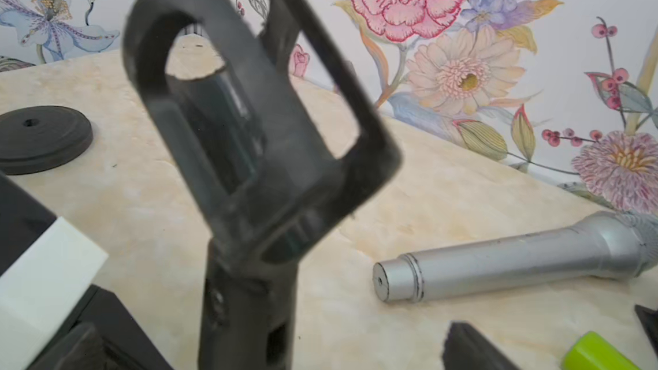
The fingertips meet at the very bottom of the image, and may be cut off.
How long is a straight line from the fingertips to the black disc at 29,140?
roughly 0.387 m
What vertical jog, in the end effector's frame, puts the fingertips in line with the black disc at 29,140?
0.095 m down
